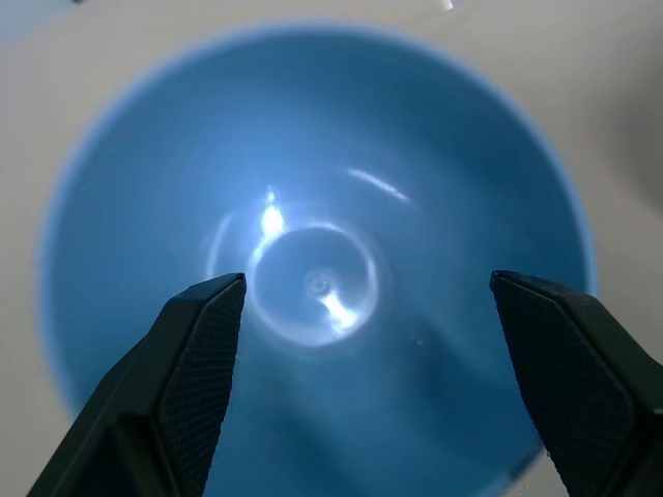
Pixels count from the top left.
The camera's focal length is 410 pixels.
Is it the case that the spot at pixel column 306, row 197 lies farther from the camera than the spot at pixel column 340, row 412? Return a boolean. -> True
What is the distance between the camera and the spot at pixel column 573, row 341? -> 6.8 centimetres
Could you estimate how far the spot at pixel column 524, row 341 is from the camera? -> 8.6 centimetres
Could you estimate how far the spot at pixel column 310, row 180 is from the camera? -> 14.8 centimetres
How much distance separates the camera from the spot at pixel column 89, row 178? -> 10.3 centimetres
Estimate the distance from the camera to the spot at pixel column 653, row 410. -> 5.5 centimetres
Report the point-to-point distance between the spot at pixel column 310, row 180 and the spot at pixel column 524, row 341. -> 9.1 centimetres
